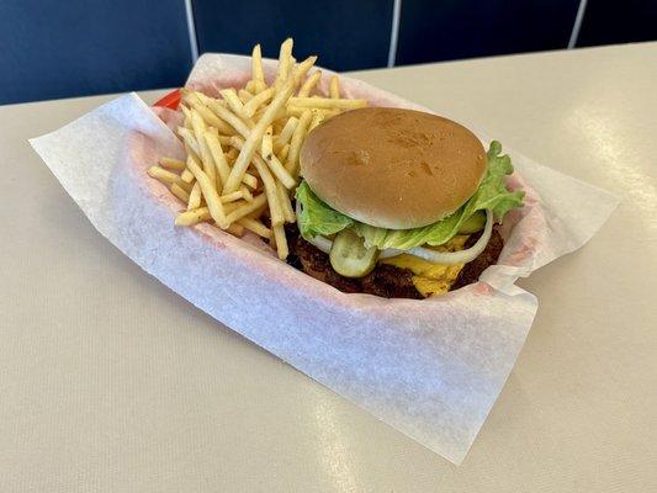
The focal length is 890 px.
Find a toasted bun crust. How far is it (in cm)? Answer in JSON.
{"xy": [393, 167], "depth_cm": 47.8}
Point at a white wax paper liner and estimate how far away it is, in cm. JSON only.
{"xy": [312, 316], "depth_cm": 46.8}
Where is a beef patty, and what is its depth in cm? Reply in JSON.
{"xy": [382, 271], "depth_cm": 49.8}
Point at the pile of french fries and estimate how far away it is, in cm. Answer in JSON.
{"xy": [249, 147], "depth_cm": 50.7}
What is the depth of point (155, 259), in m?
0.508
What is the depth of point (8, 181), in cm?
58.5
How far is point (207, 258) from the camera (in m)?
0.492
